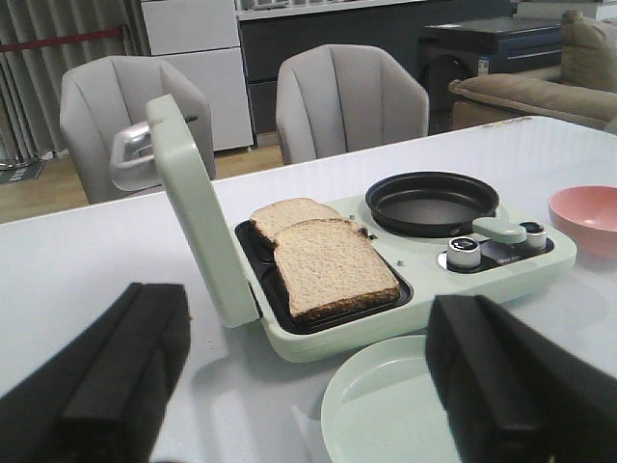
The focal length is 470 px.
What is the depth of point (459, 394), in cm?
9.0
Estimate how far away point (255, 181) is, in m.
0.913
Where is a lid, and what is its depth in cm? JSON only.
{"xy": [180, 168], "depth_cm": 32.8}
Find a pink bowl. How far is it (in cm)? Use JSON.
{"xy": [583, 211], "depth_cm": 64.2}
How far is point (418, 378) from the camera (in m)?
0.433
